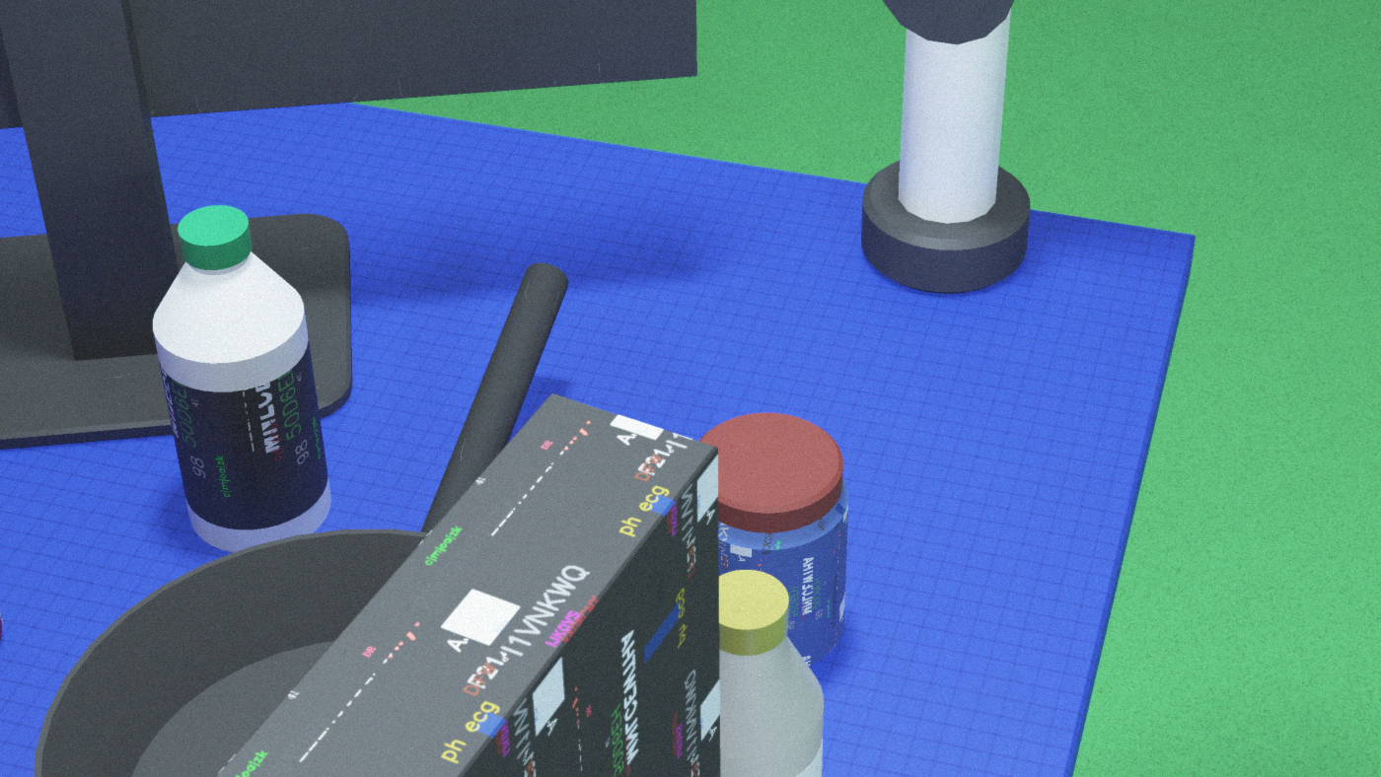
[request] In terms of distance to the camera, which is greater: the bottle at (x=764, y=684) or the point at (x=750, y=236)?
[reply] point at (x=750, y=236)
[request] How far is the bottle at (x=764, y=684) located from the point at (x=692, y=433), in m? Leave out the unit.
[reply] 0.337
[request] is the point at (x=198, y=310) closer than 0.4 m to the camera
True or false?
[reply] false
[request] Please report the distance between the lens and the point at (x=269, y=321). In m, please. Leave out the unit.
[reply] 1.056
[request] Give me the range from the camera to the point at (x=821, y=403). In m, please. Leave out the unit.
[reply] 1.200
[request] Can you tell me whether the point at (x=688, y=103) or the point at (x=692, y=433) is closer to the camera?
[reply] point at (x=692, y=433)
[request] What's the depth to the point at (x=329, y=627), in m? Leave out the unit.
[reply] 1.070
